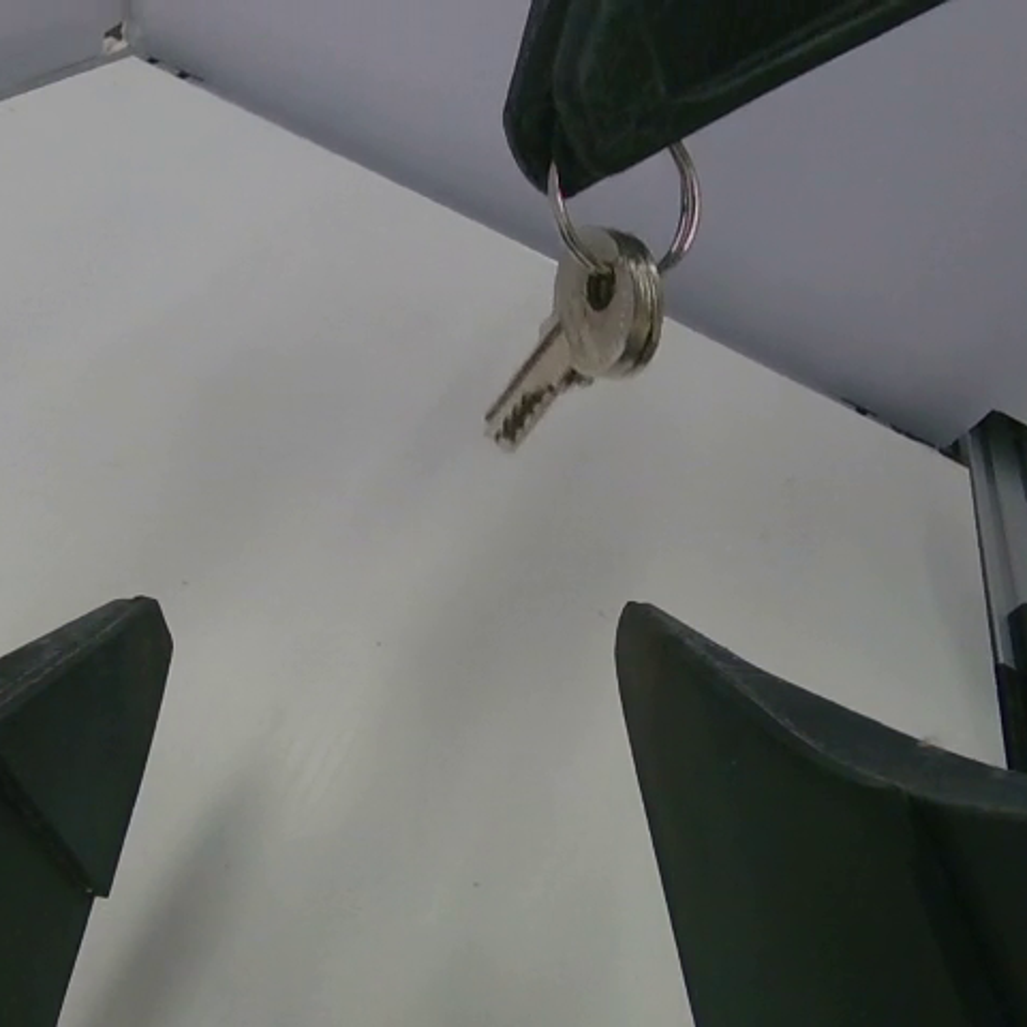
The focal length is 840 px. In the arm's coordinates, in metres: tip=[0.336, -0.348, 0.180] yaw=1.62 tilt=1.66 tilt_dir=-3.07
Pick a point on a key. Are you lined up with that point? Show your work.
Key: pixel (602, 332)
Spot straight below the gripper: (257, 922)
Error right in the picture: about 0.013 m
Error up in the picture: about 0.003 m
Picture right, in the arm's axes = (cos(yaw), sin(yaw)) = (cos(1.62), sin(1.62)) = (-0.049, 0.999)
Picture up, in the arm's axes = (-sin(yaw), cos(yaw)) = (-0.999, -0.049)
Move = error right * picture right + error up * picture up = 0.013 * (-0.049, 0.999) + 0.003 * (-0.999, -0.049) = (-0.004, 0.013) m
New position = tip + move = (0.336, -0.348) + (-0.004, 0.013) = (0.332, -0.335) m
Length of the move = sqrt((-0.004)^2 + 0.013^2) = 0.014 m
Lined up (within 0.02 m)? 0.014 < 0.02, so yes
